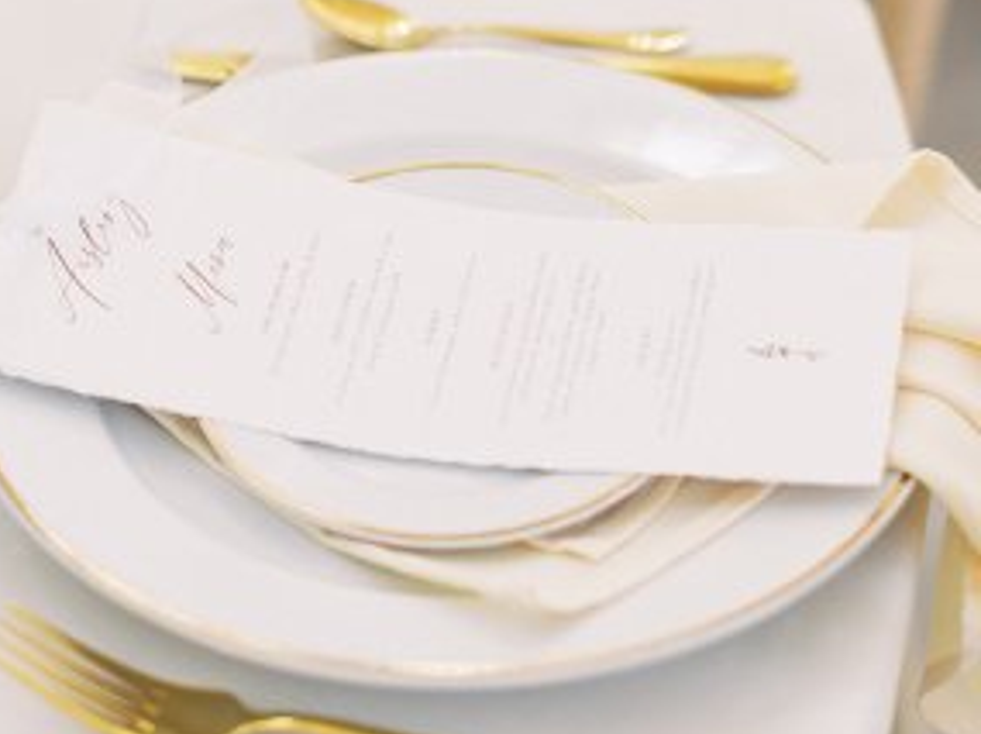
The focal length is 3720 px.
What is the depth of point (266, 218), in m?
0.994
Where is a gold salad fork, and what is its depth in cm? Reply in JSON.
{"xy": [232, 718], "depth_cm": 88.6}
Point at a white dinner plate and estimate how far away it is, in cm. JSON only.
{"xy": [287, 570], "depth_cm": 90.8}
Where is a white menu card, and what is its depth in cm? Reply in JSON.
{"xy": [438, 318], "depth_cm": 96.4}
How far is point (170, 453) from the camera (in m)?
0.946
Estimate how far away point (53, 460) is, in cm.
93.1
